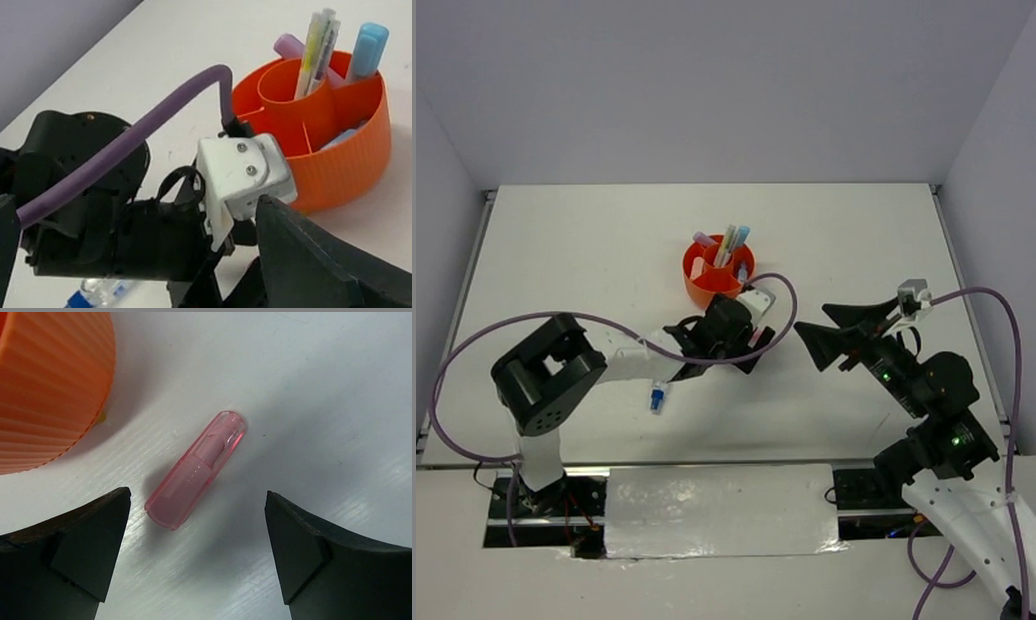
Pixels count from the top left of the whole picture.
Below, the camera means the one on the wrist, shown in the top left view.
L/R offset from the gripper to the blue highlighter at 369,49 (cm; positive means left):
-18.3
the blue highlighter at 369,49 along-axis distance ahead of gripper (cm):
23.8
